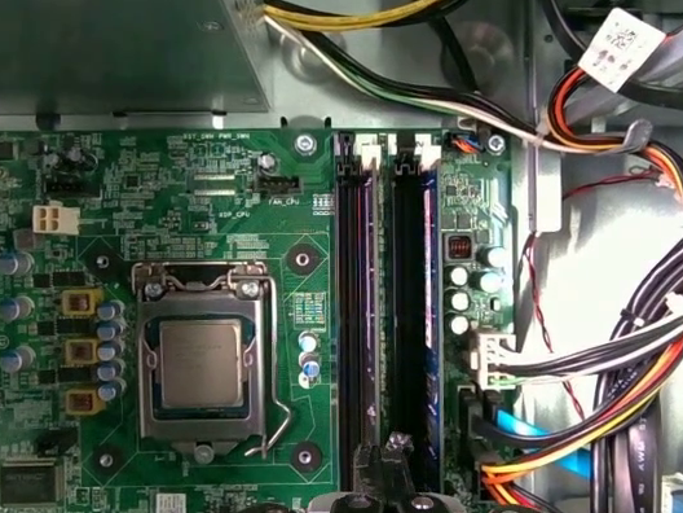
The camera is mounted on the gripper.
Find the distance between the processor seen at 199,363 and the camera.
7.4 in.
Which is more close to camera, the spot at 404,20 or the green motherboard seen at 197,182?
The spot at 404,20.
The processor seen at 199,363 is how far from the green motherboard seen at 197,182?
2.7 in.
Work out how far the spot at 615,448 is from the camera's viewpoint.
5.9 in.
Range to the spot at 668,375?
5.6 in.
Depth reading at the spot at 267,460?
7.6 in.
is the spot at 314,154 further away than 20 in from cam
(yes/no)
No.
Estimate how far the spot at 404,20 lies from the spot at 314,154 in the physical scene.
2.2 in.
